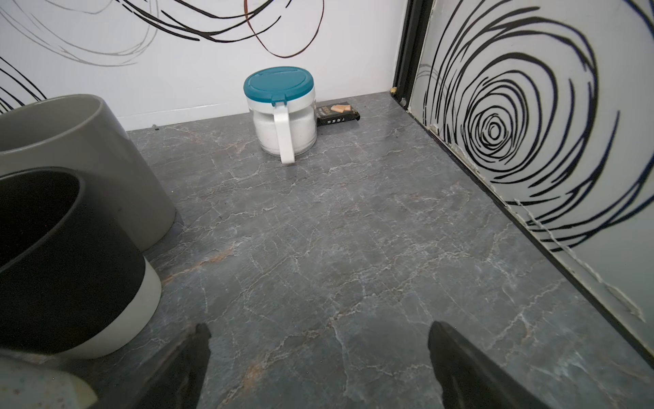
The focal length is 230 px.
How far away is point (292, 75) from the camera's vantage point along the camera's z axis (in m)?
0.278

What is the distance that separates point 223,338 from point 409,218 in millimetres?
192

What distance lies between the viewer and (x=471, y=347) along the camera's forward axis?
0.076 m

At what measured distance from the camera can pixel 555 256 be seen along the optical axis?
0.251 metres

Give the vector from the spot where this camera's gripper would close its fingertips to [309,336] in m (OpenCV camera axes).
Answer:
(-0.006, 0.041, 0.073)

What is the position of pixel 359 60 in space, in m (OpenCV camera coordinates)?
(0.075, -0.246, 0.423)

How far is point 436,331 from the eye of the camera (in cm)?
9.0

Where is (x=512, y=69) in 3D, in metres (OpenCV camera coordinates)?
(0.221, -0.144, 0.262)

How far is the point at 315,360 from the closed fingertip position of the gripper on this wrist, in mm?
81

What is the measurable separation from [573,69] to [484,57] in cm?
10.6

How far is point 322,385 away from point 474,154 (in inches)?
13.54

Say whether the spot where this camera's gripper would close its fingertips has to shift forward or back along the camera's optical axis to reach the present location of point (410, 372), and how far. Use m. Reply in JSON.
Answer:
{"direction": "forward", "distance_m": 0.057}

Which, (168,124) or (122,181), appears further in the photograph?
(168,124)

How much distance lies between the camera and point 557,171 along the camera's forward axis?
23.5 centimetres

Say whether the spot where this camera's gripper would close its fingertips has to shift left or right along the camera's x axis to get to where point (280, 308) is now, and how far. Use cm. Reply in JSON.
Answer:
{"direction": "left", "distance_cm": 3.0}

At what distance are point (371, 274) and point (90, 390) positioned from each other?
199 millimetres

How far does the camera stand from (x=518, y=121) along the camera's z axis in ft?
0.872

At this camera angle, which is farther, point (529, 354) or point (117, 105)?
point (117, 105)

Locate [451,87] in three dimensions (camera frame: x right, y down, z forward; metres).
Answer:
(0.207, -0.170, 0.358)

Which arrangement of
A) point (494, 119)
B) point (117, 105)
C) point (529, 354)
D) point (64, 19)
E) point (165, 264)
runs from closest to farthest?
point (529, 354) < point (165, 264) < point (494, 119) < point (64, 19) < point (117, 105)

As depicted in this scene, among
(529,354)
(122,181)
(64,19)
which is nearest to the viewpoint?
(529,354)

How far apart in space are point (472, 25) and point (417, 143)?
0.519 feet

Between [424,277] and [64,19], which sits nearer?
[424,277]

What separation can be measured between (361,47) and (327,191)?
295 mm

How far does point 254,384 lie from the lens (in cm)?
15.1

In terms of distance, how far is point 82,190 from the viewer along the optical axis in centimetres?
12.8

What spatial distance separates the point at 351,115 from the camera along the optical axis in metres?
0.356
